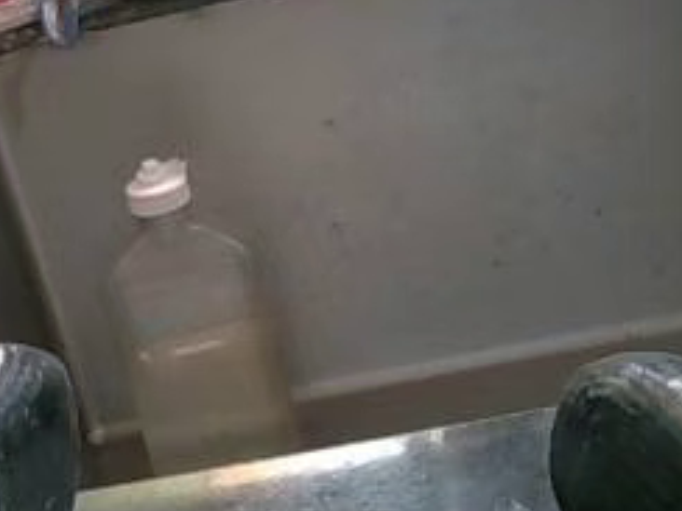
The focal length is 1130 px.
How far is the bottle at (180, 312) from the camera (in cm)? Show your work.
Real span ≈ 6.6 cm
Edge pixels: (123, 324), (263, 296)
Span in pixels = √((263 − 123)² + (324 − 296)²) = 143 px
Depth = focal length × real span ÷ span in pixels = 1130 × 6.6 ÷ 143 = 52.2 cm
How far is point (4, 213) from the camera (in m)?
0.549
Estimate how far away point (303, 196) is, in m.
0.564
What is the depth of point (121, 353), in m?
0.525
